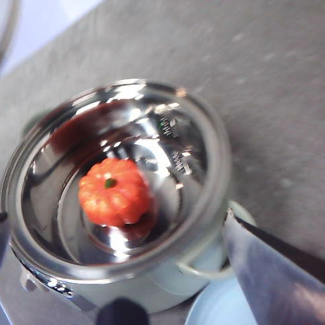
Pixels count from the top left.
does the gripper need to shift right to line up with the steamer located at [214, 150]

Yes

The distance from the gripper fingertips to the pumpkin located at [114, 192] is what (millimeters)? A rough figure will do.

187mm away.

